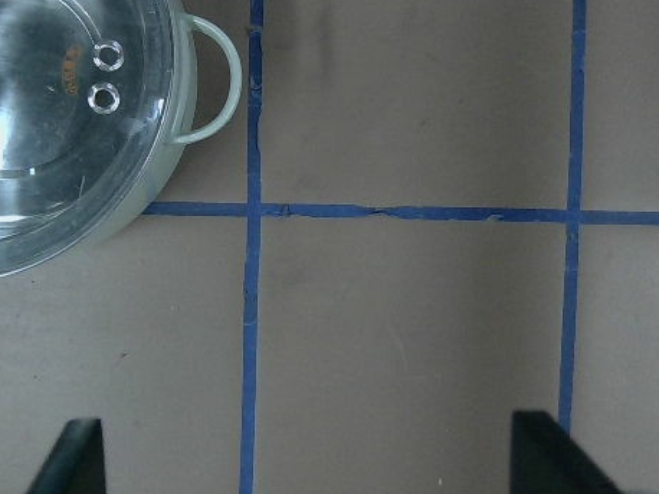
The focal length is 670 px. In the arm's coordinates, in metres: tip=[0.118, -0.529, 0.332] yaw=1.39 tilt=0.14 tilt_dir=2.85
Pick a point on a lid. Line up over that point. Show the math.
Lid: at (7, 130)
Going straight down, the gripper lands at: (265, 281)
Error right in the picture ≈ -0.154 m
Error up in the picture ≈ 0.104 m
Picture right, in the arm's axes = (cos(yaw), sin(yaw)) = (cos(1.39), sin(1.39)) = (0.180, 0.984)
Picture up, in the arm's axes = (-sin(yaw), cos(yaw)) = (-0.984, 0.180)
Move = error right * picture right + error up * picture up = -0.154 * (0.180, 0.984) + 0.104 * (-0.984, 0.180) = (-0.130, -0.133) m
New position = tip + move = (0.118, -0.529) + (-0.130, -0.133) = (-0.012, -0.662) m
Distance to move = sqrt((-0.130)^2 + (-0.133)^2) = 0.186 m
Lined up to begin with (within 0.02 m)? 0.186 >= 0.02, so no
